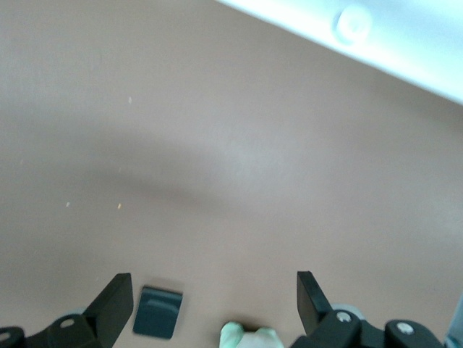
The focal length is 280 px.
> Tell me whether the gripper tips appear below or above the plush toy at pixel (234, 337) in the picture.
Above.
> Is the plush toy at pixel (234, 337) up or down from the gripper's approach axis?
Down.
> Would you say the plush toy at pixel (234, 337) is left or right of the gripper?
Right.
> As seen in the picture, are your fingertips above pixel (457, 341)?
Yes.
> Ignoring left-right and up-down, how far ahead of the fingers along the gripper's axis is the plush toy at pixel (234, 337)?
About 27.6 cm.
